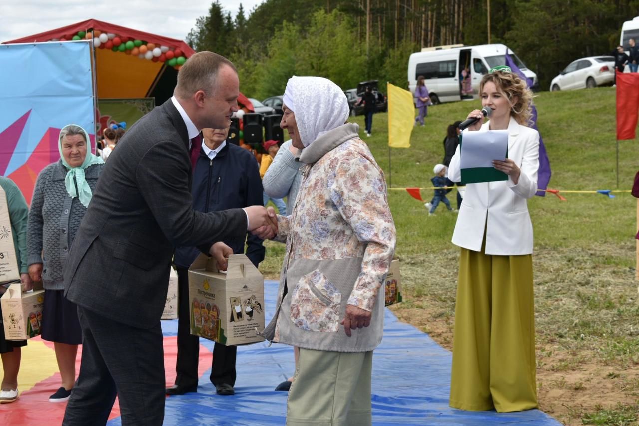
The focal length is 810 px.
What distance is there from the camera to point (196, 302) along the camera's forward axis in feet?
13.3

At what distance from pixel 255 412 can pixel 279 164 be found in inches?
59.9

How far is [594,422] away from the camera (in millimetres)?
4551

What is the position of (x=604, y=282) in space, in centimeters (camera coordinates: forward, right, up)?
(857, 301, -73)

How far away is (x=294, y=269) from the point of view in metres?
3.22

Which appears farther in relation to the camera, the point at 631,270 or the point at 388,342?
the point at 631,270

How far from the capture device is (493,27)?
4866 centimetres

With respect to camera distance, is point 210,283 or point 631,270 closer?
point 210,283

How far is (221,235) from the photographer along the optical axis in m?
3.27

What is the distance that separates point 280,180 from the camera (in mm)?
5074

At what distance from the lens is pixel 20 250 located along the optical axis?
17.1 feet

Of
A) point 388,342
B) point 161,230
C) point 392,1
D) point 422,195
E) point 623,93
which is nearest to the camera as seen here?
point 161,230

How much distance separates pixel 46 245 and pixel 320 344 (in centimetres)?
257

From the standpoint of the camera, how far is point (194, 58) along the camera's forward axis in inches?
126

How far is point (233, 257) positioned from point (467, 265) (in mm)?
1581

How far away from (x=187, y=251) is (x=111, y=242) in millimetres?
2077

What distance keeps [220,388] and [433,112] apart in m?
23.8

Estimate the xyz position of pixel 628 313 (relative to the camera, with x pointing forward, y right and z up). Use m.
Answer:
(7.23, 2.76, -0.90)

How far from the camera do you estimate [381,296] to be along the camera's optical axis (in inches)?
130

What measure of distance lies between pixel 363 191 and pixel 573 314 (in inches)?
192

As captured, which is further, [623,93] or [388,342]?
[623,93]

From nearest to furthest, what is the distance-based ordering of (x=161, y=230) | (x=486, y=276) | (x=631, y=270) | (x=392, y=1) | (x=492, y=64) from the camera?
(x=161, y=230) → (x=486, y=276) → (x=631, y=270) → (x=492, y=64) → (x=392, y=1)

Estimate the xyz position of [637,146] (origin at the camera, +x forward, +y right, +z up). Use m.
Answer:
(21.66, 8.48, 1.78)
